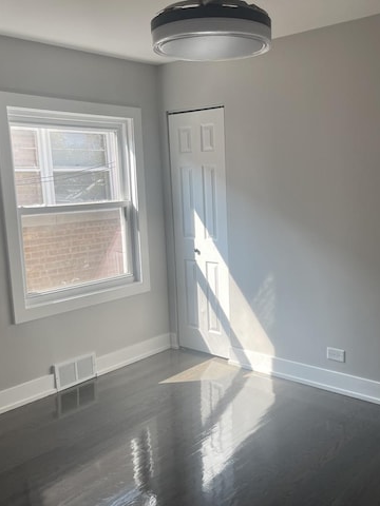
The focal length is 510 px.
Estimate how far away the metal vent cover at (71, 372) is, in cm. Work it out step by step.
Edge pixels: (54, 378), (96, 365)
True size: about 34.1 cm
Size in the image = sqrt((96 - 54)^2 + (378 - 365)^2) = 44 px
Distance from the camera = focal length * true size / size in the image = 510 * 34.1 / 44 = 395.2 cm
